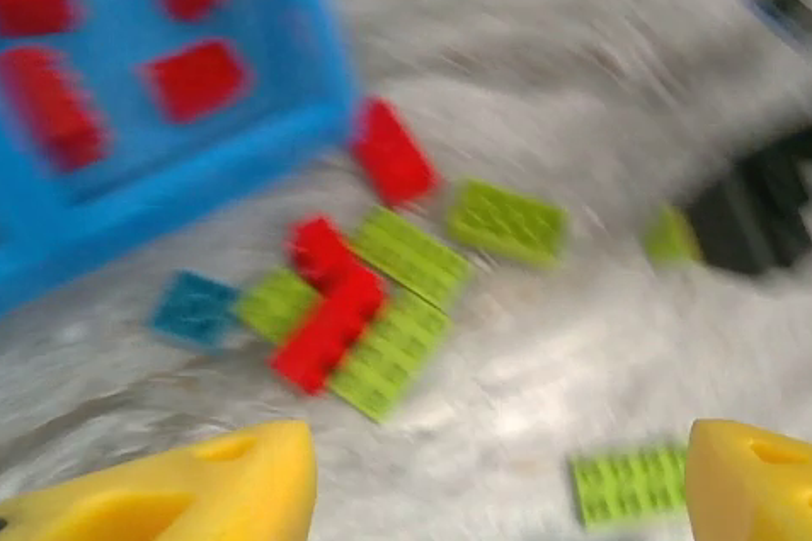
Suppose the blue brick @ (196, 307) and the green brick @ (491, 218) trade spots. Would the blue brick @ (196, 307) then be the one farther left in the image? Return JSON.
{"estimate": "no"}
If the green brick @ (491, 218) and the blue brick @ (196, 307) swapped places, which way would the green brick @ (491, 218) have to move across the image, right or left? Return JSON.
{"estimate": "left"}
